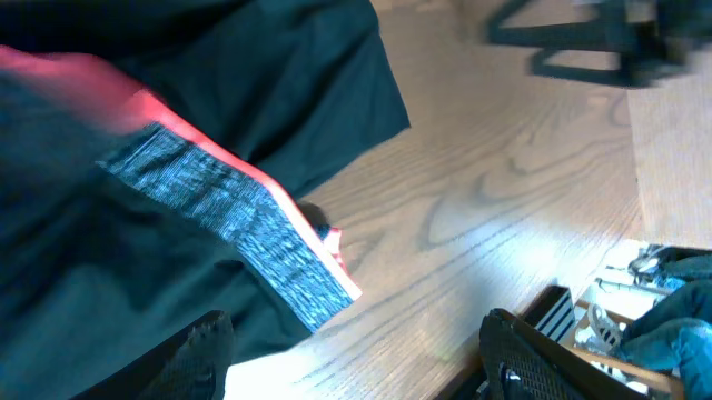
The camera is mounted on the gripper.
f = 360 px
what sideways move puts the gripper in line with the black fabric at (268, 68) in centimetres? Answer in a sentence.
Answer:
The left/right gap between the gripper fingers and the black fabric at (268, 68) measures 5.8 cm left.
From the hand camera, give the black fabric at (268, 68)'s vertical offset from the gripper centerline. I need it in centimetres. Answer in a sentence.
Answer:
In the tool frame, the up-or-down offset from the tool line to the black fabric at (268, 68) is 4.7 cm up.
If we only count the gripper's forward direction, how far is the black fabric at (268, 68) from the fingertips in centimetres? Answer in a sentence.
Answer:
The gripper's remaining advance to be level with the black fabric at (268, 68) is 17.5 cm.
